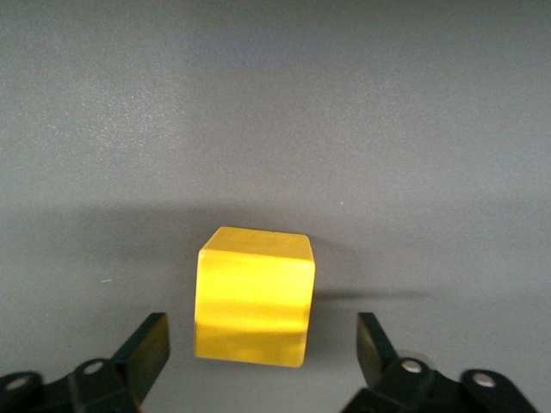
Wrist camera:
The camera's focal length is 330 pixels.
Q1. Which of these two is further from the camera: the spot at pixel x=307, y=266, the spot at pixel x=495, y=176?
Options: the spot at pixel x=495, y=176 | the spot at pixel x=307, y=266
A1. the spot at pixel x=495, y=176

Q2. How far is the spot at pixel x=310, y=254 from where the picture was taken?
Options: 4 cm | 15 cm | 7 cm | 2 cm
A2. 15 cm

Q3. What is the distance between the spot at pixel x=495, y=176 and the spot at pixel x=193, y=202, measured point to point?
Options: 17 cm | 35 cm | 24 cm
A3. 17 cm

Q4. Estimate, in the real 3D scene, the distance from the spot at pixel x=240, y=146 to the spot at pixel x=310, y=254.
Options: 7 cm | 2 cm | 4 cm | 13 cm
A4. 7 cm

